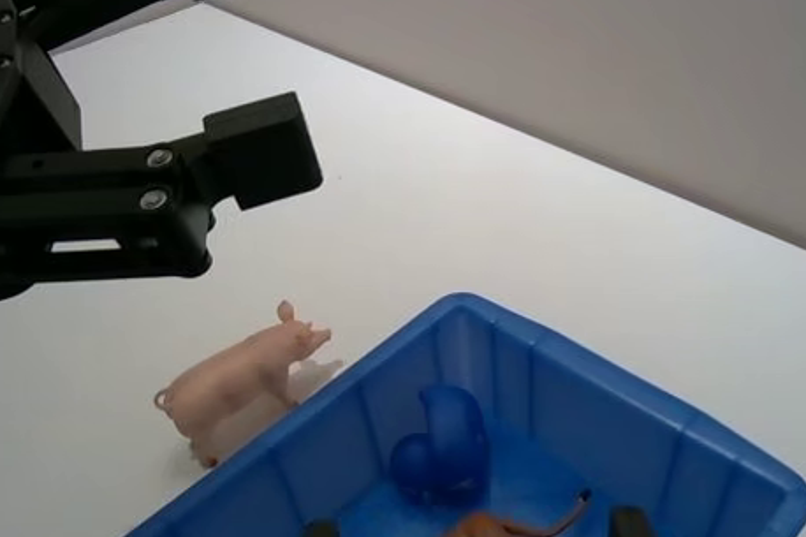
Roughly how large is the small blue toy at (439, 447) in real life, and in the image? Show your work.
Physical size ≈ 5.2 cm
Edge pixels: (439, 386), (439, 497)
Size in the image = 497 - 386 = 111 px
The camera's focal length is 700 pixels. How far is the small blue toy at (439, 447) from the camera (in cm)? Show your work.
Distance from the camera = focal length · physical size / size in the image = 700 · 5.2 / 111 = 32.8 cm
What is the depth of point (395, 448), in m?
0.325
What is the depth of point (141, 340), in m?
0.433
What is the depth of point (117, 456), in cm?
37.1
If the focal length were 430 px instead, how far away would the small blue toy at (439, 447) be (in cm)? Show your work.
Distance from the camera = focal length · physical size / size in the image = 430 · 5.2 / 111 = 20.1 cm
